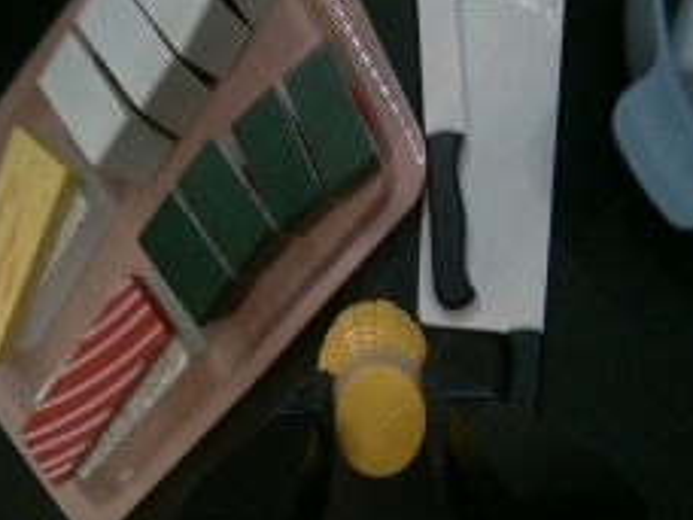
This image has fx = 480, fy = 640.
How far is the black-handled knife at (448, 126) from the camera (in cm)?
21.3
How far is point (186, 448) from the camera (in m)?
0.225
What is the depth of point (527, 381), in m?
0.208
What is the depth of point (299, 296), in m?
0.221
